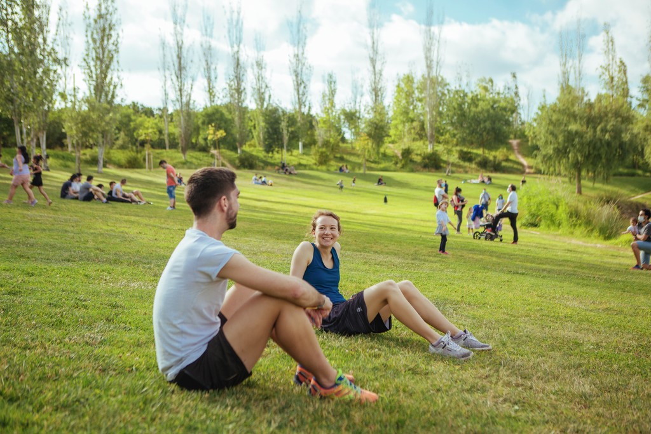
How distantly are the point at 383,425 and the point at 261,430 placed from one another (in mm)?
729

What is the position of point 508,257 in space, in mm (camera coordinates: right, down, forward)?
(5204, 1154, 13250)

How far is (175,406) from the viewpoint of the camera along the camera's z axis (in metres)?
2.77

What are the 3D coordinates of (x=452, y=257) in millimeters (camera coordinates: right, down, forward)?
(3388, 1070, 12477)

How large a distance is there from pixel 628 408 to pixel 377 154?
196 ft

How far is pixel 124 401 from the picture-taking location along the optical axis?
2.83 meters

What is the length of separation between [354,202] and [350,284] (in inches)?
1101

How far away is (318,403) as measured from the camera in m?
2.99

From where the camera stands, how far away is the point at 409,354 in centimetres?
433

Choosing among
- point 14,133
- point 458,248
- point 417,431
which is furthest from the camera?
point 14,133

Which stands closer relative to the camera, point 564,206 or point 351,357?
point 351,357

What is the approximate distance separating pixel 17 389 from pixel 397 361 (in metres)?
2.81

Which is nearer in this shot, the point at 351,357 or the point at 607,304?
the point at 351,357

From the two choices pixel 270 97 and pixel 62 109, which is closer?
pixel 62 109

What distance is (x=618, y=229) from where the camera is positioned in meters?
20.8

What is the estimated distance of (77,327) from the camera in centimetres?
443

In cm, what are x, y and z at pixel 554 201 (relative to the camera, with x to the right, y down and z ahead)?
(1160, -80, 2364)

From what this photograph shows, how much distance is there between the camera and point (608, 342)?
5254mm

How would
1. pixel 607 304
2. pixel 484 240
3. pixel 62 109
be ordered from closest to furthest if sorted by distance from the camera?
pixel 607 304 → pixel 484 240 → pixel 62 109

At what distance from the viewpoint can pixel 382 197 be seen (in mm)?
40688

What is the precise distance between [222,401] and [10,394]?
4.09 ft

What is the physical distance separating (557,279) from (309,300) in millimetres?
8648

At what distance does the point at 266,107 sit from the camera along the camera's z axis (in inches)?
2837
